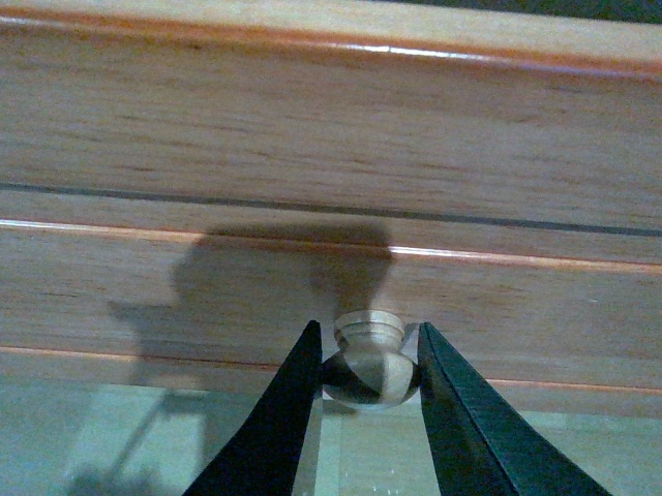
The round drawer knob at (371, 362) sits deeper in the scene than the point at (491, 476), by 2.6 centimeters.
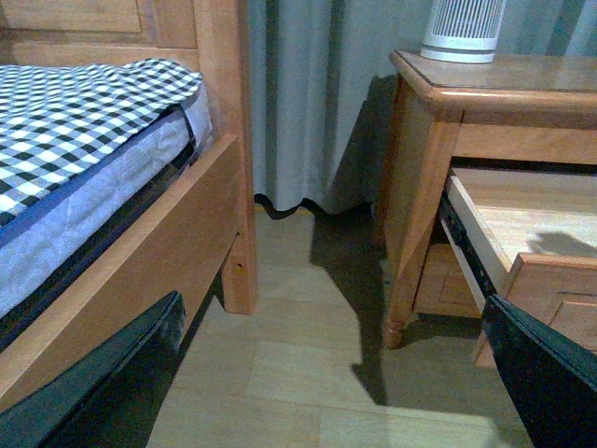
The point at (448, 52) sits deeper in the scene than the checked sheet at (75, 112), by 32.2 centimeters.
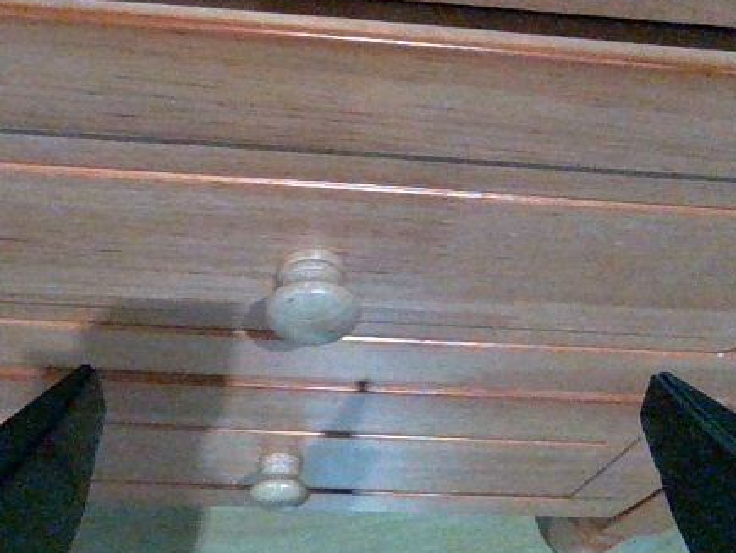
The point at (82, 340) sits deeper in the scene than the point at (210, 266), by 2.8 centimeters.
